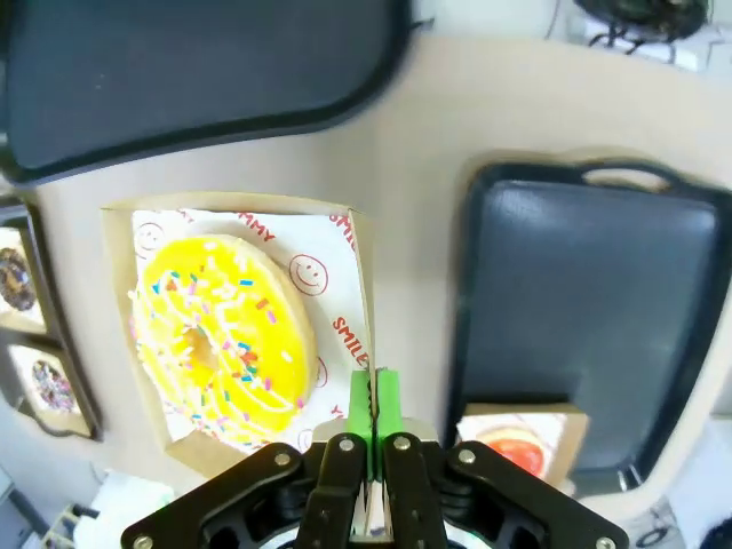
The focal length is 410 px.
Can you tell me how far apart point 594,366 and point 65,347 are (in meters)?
0.637

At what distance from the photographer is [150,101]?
0.327 meters

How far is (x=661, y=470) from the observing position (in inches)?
17.19

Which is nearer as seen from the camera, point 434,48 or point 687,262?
point 434,48

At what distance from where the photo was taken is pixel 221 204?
0.152 meters

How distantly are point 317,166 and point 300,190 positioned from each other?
0.087 ft

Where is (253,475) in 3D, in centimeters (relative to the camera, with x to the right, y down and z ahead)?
(-2.7, 4.6, 9.0)

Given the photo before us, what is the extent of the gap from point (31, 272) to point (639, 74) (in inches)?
26.84

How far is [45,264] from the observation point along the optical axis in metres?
0.408

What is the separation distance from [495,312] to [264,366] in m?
0.265

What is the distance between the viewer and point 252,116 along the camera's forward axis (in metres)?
0.323

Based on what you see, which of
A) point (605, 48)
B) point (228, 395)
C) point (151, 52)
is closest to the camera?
point (228, 395)

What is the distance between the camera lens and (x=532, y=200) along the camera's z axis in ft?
1.064

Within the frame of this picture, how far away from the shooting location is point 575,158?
1.011 ft

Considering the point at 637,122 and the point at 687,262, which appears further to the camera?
the point at 687,262

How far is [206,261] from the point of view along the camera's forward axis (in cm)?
14.7

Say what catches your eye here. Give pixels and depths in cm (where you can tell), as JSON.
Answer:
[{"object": "cardboard box", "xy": [356, 275]}, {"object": "yellow sprinkled donut", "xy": [223, 339], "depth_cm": 15.4}]

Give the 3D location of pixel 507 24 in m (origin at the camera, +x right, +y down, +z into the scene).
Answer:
(0.113, -0.209, 0.276)
